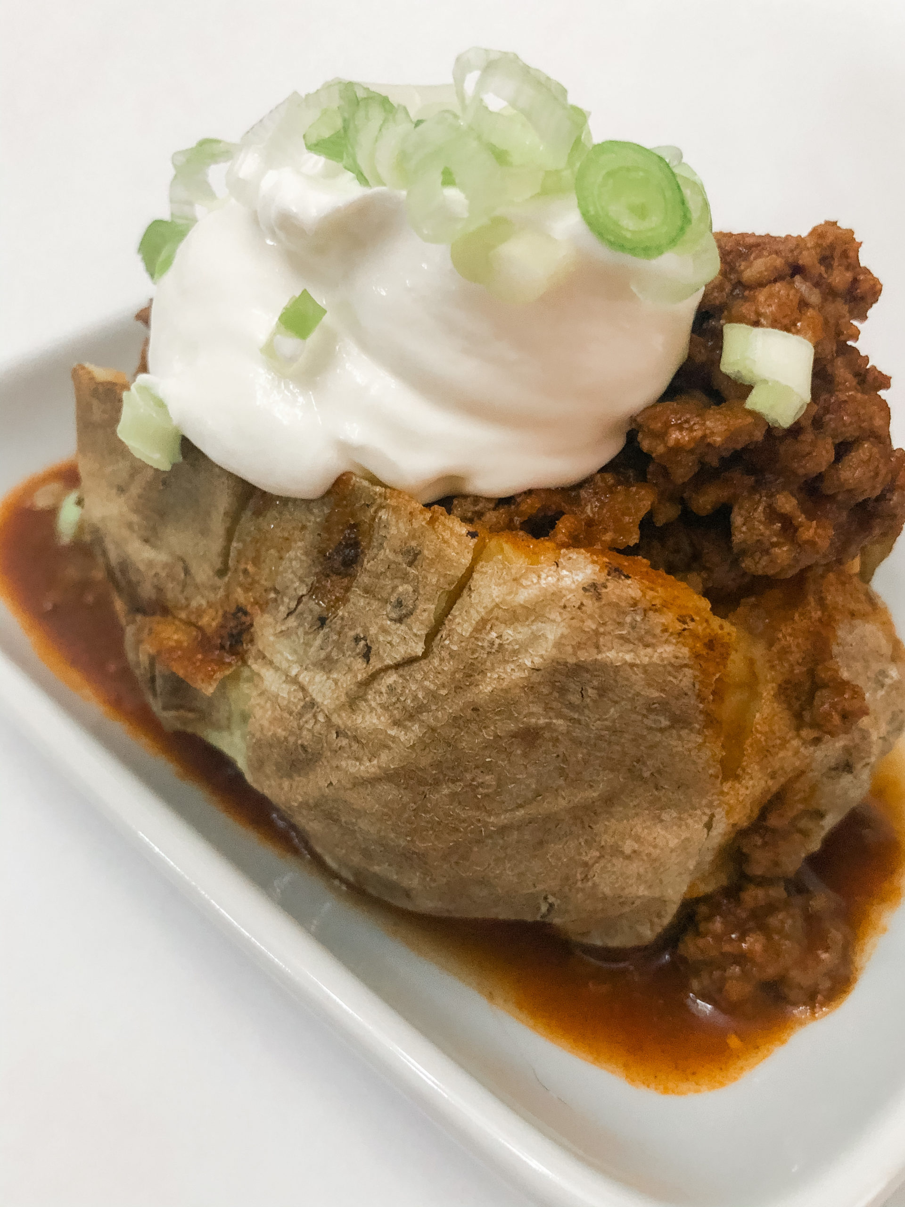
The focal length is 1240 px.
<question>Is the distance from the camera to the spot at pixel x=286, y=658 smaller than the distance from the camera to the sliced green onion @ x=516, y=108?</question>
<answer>no</answer>
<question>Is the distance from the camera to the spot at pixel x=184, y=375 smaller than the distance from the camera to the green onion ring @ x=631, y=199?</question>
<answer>no</answer>
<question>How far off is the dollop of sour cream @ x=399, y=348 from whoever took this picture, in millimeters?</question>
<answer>149 millimeters</answer>
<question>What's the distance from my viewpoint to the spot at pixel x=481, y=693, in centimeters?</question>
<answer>14.7 centimeters</answer>
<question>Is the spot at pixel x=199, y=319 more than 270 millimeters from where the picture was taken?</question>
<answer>no</answer>
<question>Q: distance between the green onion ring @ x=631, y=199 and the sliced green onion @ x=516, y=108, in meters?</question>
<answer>0.018 meters</answer>
